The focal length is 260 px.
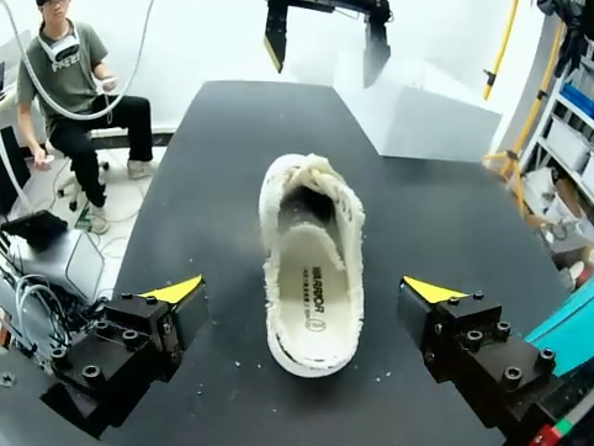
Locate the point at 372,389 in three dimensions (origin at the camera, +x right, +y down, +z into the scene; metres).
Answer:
(0.065, 0.152, 0.192)

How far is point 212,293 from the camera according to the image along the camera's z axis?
0.794 ft

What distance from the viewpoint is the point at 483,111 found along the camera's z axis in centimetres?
39.0

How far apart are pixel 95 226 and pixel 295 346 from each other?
4.724 feet

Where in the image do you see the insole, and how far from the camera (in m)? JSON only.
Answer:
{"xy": [312, 293], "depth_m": 0.233}

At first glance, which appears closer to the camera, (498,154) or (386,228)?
(386,228)

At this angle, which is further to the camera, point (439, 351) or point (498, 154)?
point (498, 154)

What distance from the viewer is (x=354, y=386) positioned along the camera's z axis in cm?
19.4

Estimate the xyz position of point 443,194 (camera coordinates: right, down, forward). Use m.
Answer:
(0.252, -0.044, 0.399)

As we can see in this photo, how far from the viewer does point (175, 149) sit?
39.5 centimetres

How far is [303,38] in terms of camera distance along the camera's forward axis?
4.068 ft

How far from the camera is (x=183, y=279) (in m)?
0.247

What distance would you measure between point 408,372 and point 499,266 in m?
0.228

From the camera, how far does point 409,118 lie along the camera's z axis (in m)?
0.399

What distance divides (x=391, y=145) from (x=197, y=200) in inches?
13.51

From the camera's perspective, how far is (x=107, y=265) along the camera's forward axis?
0.935 meters

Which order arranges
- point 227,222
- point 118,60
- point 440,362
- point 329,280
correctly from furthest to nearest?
1. point 118,60
2. point 227,222
3. point 329,280
4. point 440,362

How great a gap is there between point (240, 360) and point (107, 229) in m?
1.315
